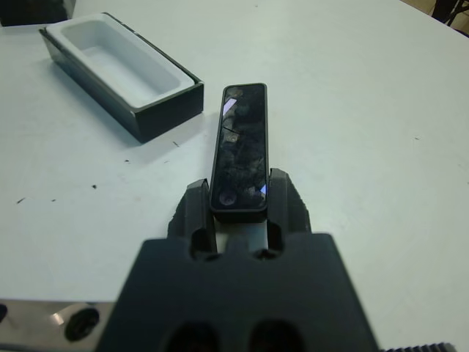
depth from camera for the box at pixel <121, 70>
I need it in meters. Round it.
0.15 meters
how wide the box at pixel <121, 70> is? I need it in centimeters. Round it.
5 centimeters
